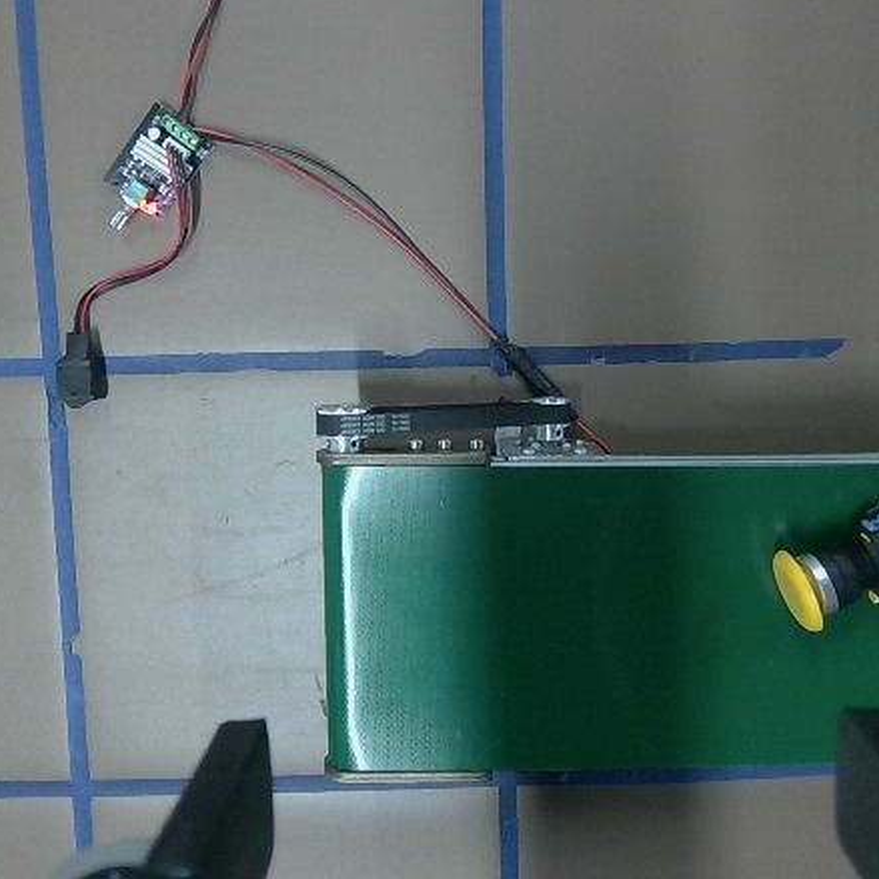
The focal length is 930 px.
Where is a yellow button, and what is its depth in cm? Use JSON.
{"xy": [795, 583], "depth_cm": 42.8}
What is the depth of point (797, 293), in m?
0.499
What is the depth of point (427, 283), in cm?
49.6
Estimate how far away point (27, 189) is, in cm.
48.9
